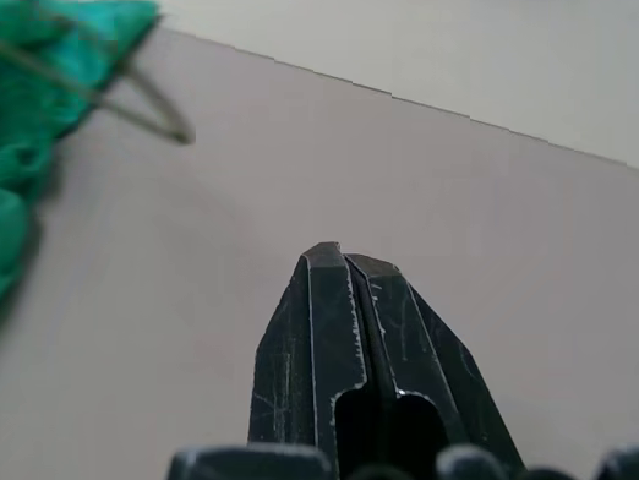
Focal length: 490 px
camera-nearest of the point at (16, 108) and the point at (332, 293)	The point at (332, 293)
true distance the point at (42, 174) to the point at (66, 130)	2.5 inches
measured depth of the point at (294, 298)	2.9 inches
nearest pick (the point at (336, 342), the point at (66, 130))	The point at (336, 342)
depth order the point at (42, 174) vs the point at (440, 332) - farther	The point at (42, 174)
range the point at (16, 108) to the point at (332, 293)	14.2 inches
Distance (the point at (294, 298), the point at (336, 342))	0.5 inches
